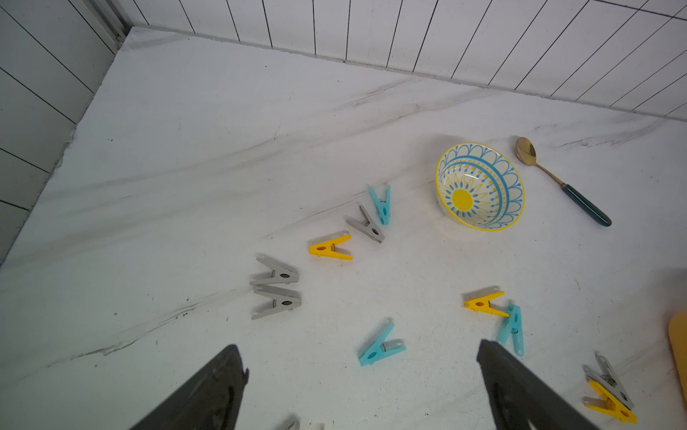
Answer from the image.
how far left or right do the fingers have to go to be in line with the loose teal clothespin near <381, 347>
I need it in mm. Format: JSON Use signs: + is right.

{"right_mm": 32}

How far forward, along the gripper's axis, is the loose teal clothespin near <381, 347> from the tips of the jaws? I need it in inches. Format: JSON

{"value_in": 4.9}

